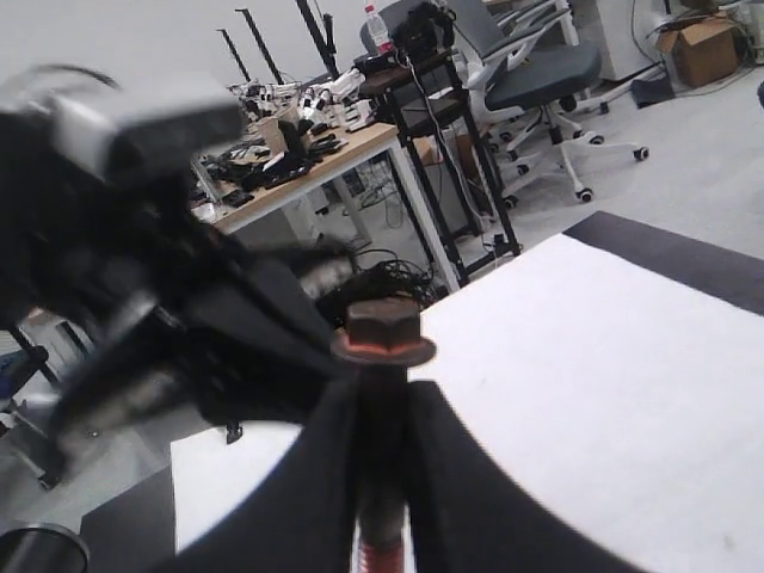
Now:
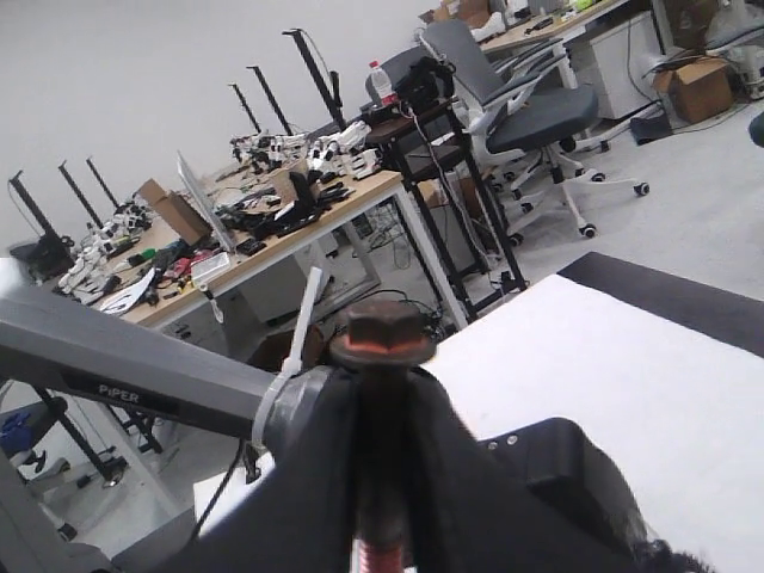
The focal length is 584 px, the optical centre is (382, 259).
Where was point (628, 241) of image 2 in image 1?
[625, 206]
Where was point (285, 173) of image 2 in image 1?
[274, 122]
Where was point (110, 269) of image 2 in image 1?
hidden
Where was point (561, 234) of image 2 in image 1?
[557, 198]
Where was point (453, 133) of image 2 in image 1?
[451, 87]
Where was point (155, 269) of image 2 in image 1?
hidden
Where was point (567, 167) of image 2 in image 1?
[566, 128]
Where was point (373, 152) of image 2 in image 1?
[367, 103]
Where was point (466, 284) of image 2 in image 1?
[458, 246]
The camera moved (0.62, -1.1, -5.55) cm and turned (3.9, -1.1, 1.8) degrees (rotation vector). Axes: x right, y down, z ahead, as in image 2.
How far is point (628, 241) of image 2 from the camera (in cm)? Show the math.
In image 1: (625, 206)
Lens distortion: small
Corrected for the turn = (625, 206) rotated by (-3.9, 1.1, -1.8) degrees = (636, 238)
Shift in x = 636 - 628 = 8 px, too small to triangulate
Estimated depth ≈ 236.9 cm
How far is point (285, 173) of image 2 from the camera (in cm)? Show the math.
In image 1: (274, 122)
Lens distortion: small
Corrected for the turn = (274, 122) rotated by (-3.9, 1.1, -1.8) degrees = (283, 167)
Shift in y = 167 - 173 = -6 px, too small to triangulate
Estimated depth ≈ 209.5 cm
